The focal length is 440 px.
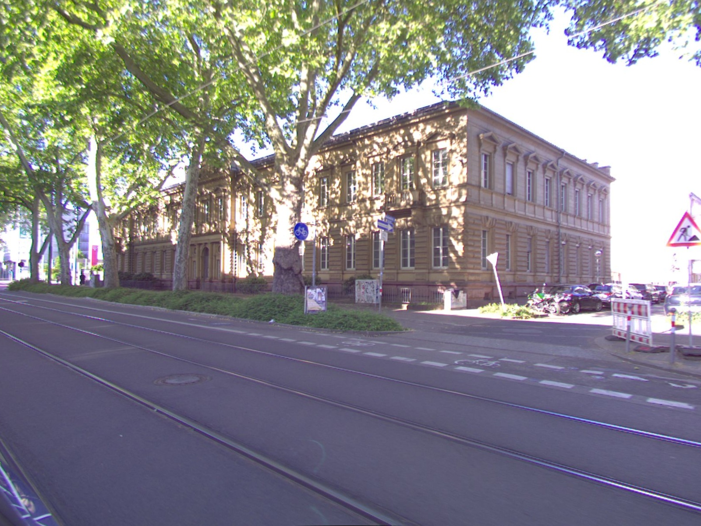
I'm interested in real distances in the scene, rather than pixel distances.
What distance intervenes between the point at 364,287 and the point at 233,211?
774 inches

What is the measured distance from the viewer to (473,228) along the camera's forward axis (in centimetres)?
2277

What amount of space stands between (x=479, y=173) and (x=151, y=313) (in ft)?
58.0

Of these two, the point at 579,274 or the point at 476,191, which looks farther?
the point at 579,274

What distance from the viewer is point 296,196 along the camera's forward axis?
52.9 ft

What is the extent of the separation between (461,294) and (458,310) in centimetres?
77

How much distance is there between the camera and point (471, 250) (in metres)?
22.5

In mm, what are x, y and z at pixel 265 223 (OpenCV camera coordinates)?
(-6801, -3111, 35086)

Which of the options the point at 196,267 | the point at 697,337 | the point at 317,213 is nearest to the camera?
the point at 697,337

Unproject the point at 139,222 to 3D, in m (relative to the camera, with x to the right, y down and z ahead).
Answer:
(-25.07, -4.62, 52.17)

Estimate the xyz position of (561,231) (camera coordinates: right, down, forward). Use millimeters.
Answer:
(14884, -2143, 30782)

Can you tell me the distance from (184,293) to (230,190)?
16.9 m

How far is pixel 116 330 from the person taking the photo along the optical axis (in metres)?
12.1

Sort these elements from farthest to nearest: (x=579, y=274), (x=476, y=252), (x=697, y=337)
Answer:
(x=579, y=274) → (x=476, y=252) → (x=697, y=337)

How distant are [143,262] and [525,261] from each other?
42.9m

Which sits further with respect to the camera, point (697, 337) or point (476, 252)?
point (476, 252)

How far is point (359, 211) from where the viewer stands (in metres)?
27.5

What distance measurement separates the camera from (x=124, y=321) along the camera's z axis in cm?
1480

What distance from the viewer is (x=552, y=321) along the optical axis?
1876 cm

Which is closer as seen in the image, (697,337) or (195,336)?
(195,336)

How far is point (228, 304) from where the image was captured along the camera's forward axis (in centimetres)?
1856

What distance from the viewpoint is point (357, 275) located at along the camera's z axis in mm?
27382

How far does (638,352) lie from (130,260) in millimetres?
54784
